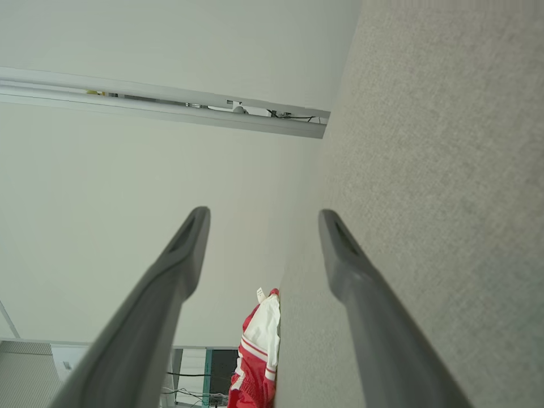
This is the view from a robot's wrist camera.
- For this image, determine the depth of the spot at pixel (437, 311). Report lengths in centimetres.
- about 14.9 centimetres
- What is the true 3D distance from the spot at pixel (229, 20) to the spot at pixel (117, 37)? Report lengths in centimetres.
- about 23.5 centimetres
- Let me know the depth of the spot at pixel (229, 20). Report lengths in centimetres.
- about 55.3 centimetres
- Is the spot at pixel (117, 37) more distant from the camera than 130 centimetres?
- no
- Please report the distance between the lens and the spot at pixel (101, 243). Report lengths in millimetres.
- about 852 millimetres
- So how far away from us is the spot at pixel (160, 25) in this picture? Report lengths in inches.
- about 21.6 inches
